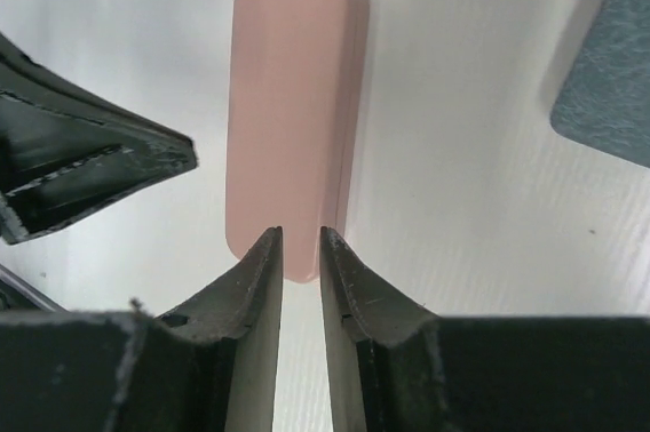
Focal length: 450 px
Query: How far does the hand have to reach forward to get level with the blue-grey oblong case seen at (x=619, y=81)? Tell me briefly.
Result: 4.4 centimetres.
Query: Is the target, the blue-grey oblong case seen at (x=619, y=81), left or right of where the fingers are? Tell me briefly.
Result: Should be right.
